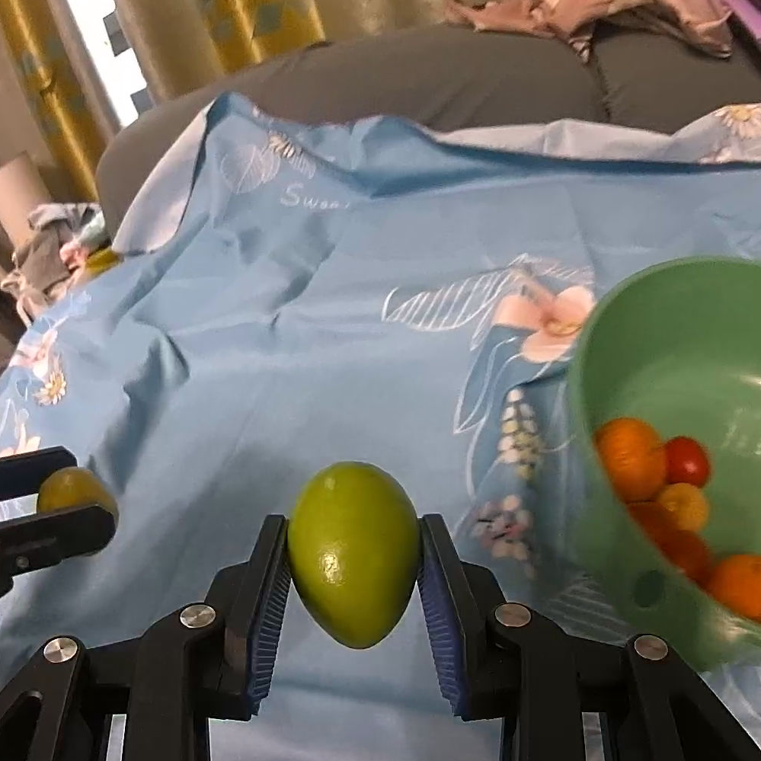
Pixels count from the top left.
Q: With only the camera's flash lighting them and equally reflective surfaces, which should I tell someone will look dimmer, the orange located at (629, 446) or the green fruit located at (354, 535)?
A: The orange
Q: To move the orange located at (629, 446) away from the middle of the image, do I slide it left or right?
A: Right
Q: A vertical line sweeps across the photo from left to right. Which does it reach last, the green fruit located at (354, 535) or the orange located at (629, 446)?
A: The orange
